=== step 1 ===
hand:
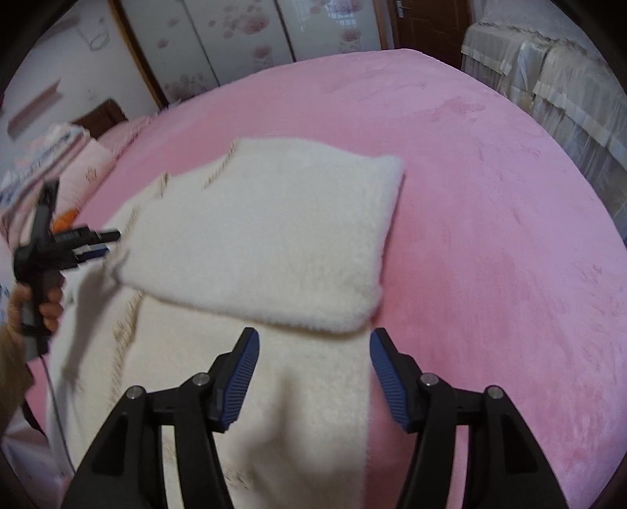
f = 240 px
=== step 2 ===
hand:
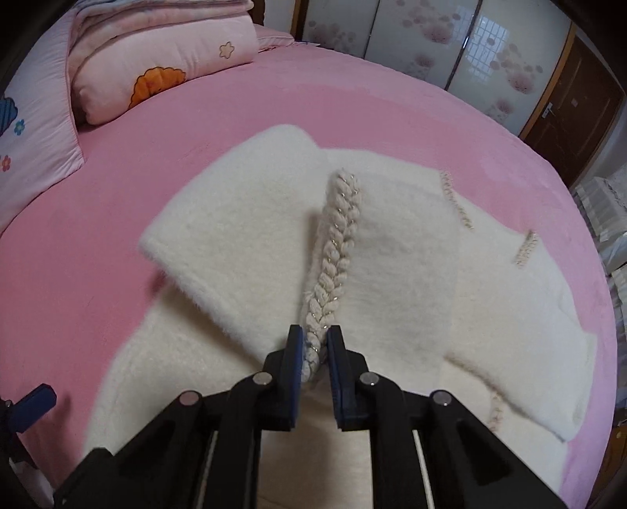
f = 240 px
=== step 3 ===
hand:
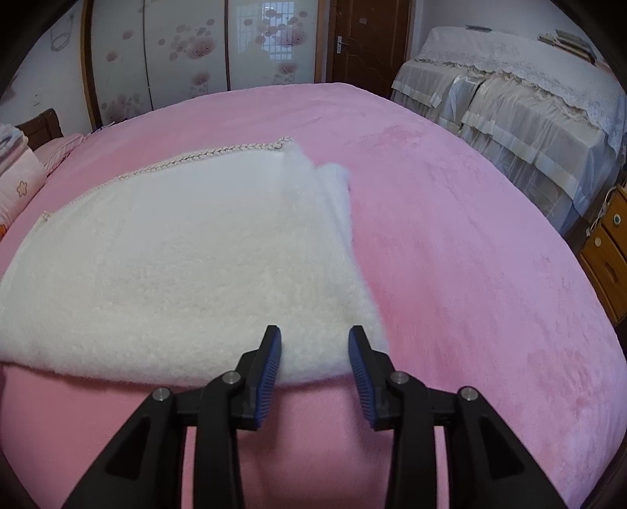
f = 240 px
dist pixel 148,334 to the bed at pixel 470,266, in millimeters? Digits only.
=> 252
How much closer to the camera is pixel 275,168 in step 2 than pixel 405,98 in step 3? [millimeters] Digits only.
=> 1107
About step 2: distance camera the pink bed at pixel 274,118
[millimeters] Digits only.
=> 332
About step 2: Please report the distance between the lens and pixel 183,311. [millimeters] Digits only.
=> 148
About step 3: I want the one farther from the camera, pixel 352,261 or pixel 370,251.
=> pixel 370,251
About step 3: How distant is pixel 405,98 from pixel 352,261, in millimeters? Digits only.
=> 1739
